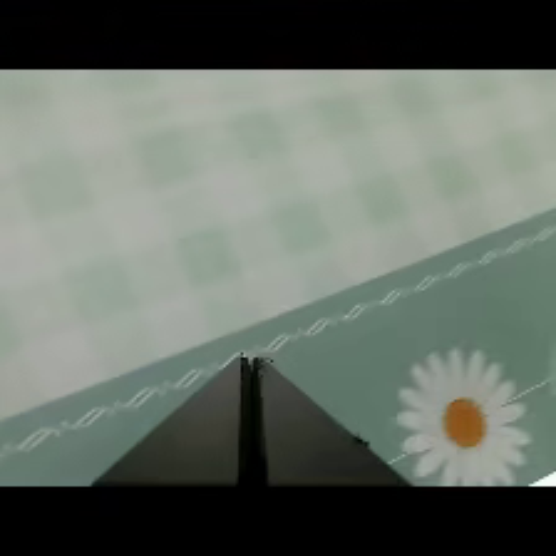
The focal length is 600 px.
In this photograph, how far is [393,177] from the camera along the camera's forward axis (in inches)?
19.77

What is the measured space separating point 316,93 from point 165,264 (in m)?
0.196

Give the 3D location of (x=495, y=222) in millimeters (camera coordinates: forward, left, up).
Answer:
(529, -210, 58)

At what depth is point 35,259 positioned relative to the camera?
38.5 cm

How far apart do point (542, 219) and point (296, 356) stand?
28.5 centimetres

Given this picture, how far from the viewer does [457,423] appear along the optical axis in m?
0.465

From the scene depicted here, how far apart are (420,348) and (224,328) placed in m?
0.161

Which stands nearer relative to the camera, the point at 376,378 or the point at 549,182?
the point at 376,378

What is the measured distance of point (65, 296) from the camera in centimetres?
38.6

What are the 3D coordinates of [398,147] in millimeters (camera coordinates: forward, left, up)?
(512, -120, 121)

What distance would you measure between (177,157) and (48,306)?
0.461ft

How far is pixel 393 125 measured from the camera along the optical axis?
51.4cm

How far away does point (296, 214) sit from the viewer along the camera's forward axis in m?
0.459

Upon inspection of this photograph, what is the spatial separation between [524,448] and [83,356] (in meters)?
0.352

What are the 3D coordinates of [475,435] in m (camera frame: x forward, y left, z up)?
(0.468, -0.170, -0.116)

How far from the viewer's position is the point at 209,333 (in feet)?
1.359

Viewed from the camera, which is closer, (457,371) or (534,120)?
(457,371)

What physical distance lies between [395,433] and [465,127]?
28.8 centimetres

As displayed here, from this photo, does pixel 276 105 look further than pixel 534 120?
No

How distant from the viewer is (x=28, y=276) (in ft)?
1.249

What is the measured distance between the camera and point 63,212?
0.396 metres
